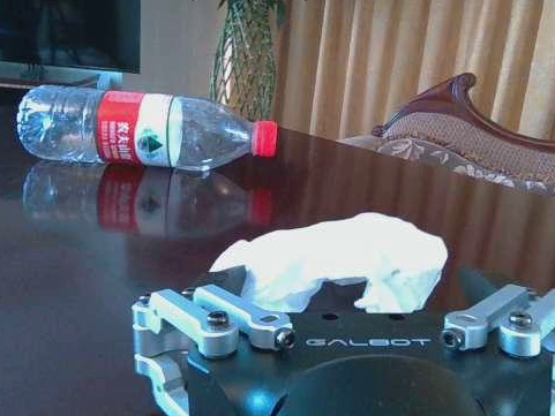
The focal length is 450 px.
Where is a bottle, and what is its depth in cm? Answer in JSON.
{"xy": [67, 123], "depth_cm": 36.4}
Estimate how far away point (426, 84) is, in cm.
226.5
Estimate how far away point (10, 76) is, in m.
2.153
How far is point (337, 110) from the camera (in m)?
2.639
